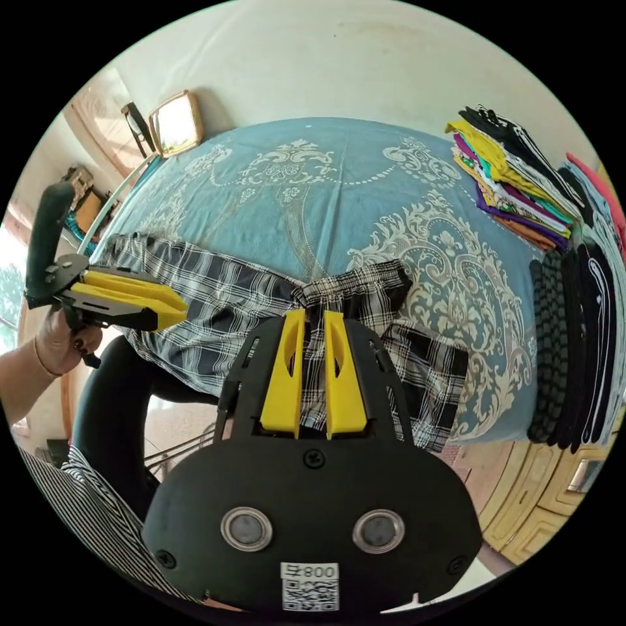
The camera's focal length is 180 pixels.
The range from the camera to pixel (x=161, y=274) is 42 cm.
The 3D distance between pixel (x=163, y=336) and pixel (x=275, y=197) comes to 47 cm.
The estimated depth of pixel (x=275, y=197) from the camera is 46 cm.
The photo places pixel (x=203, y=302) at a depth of 36 cm.
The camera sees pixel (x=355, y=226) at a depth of 40 cm.
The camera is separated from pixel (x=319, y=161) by 50 cm.
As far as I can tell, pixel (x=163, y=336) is 33 cm from the camera.
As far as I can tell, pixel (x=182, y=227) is 49 cm from the camera.
